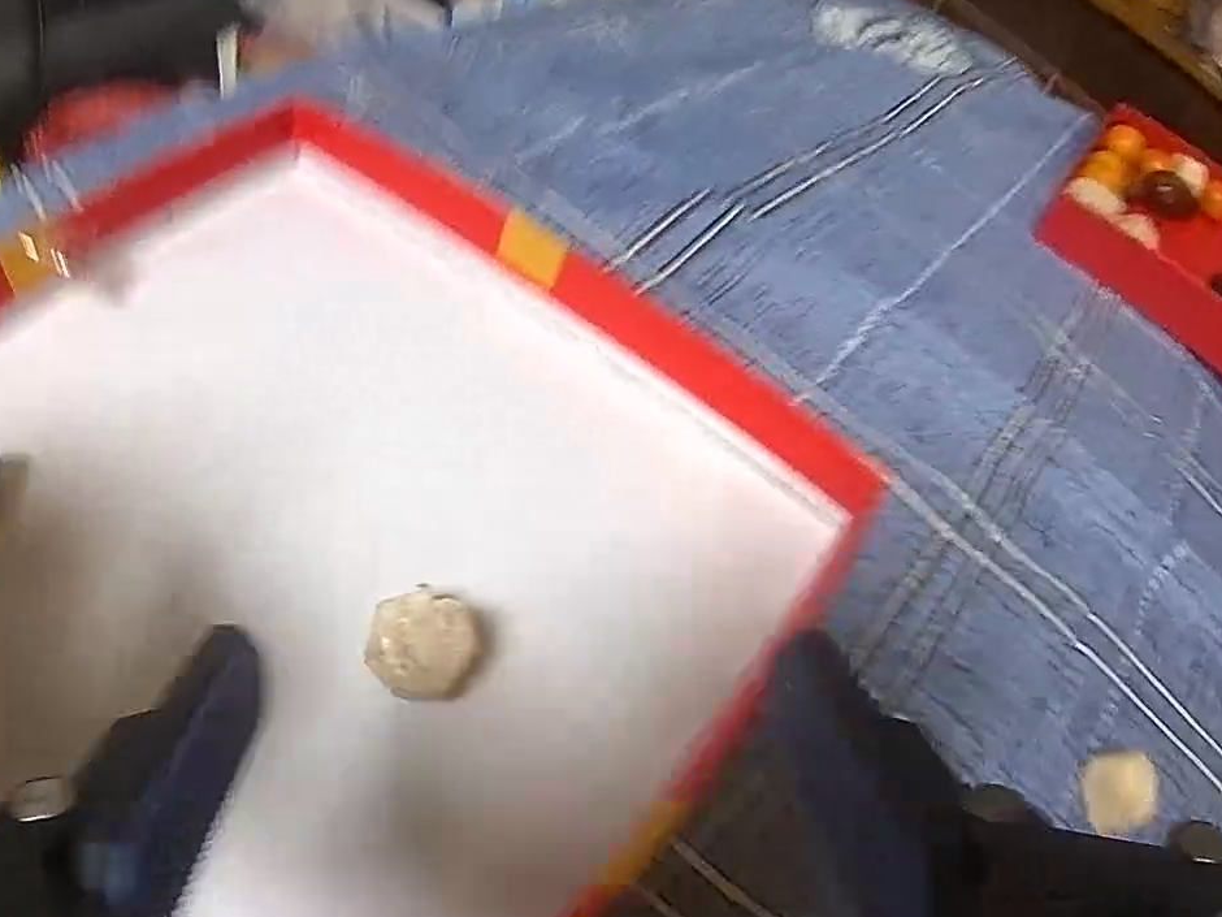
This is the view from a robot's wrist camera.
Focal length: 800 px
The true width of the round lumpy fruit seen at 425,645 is 28 mm.
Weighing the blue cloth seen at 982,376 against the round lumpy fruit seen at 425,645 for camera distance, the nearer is the round lumpy fruit.
